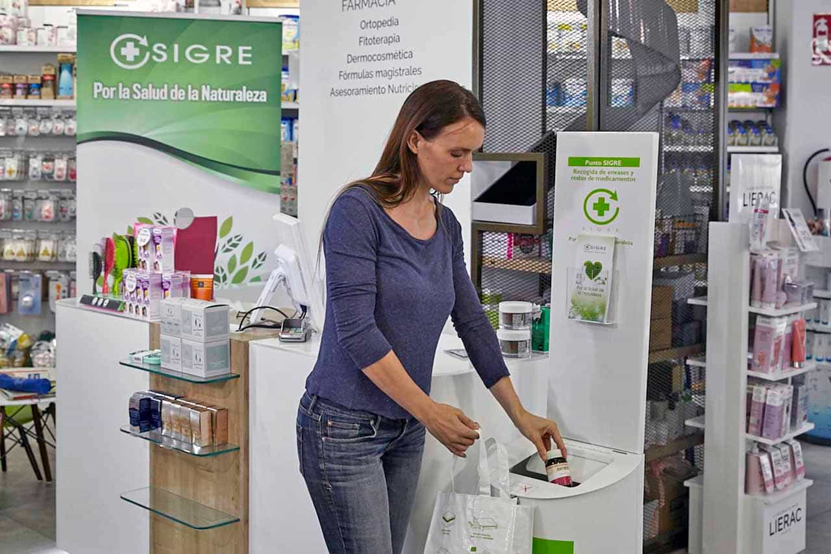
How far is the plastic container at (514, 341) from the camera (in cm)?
304.7
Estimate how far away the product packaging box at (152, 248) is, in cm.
368.9
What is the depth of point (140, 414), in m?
3.459
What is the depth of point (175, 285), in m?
3.676
